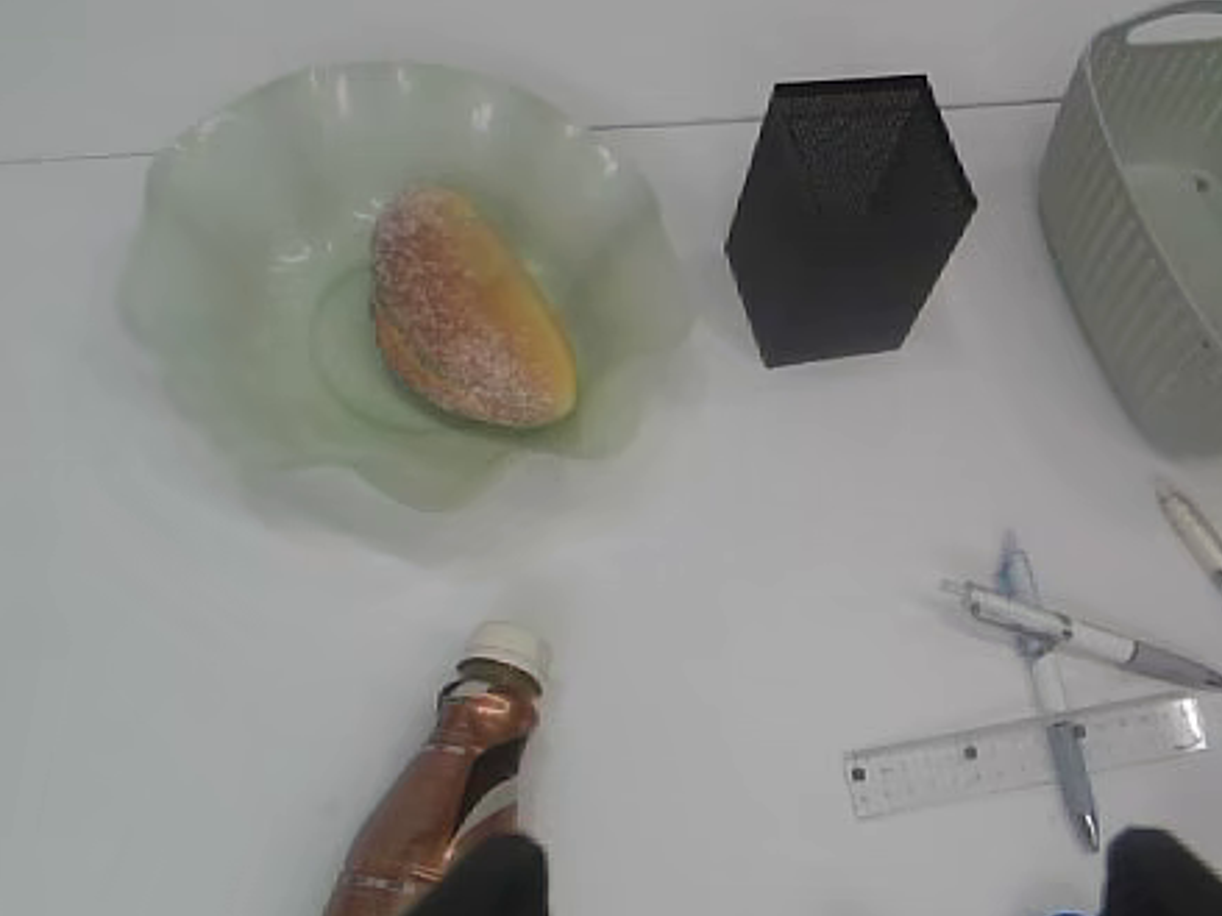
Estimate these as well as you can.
Teleop here, how wide is the bread at x=469, y=329 so I can set the jaws?
A) 118 mm
B) 68 mm
C) 204 mm
B)
Give me a length estimate for the bread at x=469, y=329.
A) 13 mm
B) 26 mm
C) 106 mm
D) 53 mm
C)
Depth of the bread at x=469, y=329 from the viewer?
A) 545 mm
B) 1026 mm
A)
